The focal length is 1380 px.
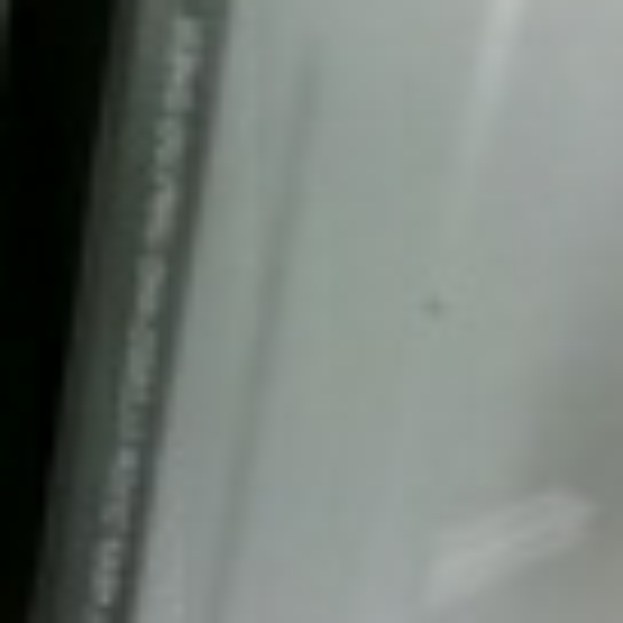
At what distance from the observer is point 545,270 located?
0.194 meters

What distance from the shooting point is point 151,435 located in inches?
8.75

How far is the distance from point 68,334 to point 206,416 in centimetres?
2.9

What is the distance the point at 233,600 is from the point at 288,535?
0.016 m

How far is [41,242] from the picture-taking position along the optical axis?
0.657 ft

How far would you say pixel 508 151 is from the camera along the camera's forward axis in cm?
19.2

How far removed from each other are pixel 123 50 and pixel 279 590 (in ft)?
0.288

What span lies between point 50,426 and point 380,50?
0.073 meters

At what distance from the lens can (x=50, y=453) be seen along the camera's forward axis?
206mm

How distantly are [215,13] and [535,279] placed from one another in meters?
0.061

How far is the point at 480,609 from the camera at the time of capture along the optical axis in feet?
0.680

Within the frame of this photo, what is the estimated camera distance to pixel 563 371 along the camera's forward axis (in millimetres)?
196

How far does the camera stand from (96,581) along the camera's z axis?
0.669 ft

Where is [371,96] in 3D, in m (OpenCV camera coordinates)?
(0.008, -0.031, 0.198)

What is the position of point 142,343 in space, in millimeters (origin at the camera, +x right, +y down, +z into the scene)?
(-24, 5, 194)

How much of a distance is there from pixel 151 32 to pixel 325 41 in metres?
0.025

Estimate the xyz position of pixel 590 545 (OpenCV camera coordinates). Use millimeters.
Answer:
(40, 33, 199)

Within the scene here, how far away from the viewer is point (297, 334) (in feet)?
0.687
